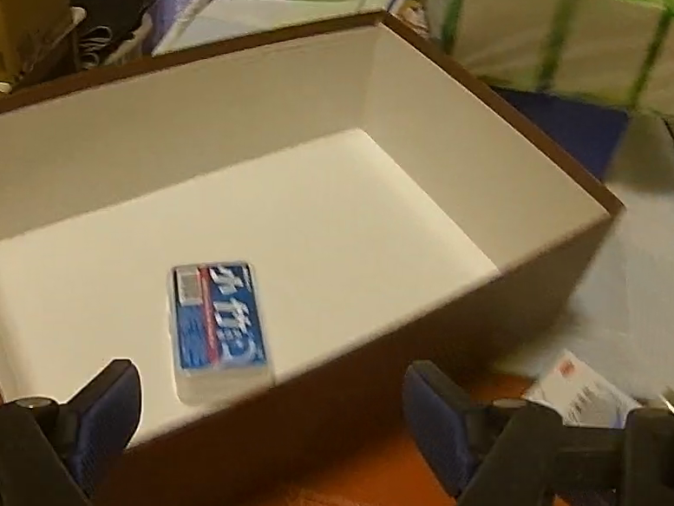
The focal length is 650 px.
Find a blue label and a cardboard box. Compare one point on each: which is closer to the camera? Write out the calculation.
Blue label: pixel (214, 296), depth ≈ 38.5 cm
Cardboard box: pixel (393, 238), depth ≈ 47.3 cm
Compare the depths: 38.5 < 47.3
Closer: blue label
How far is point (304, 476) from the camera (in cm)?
33.9
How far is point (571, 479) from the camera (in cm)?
8.7
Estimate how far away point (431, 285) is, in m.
0.442
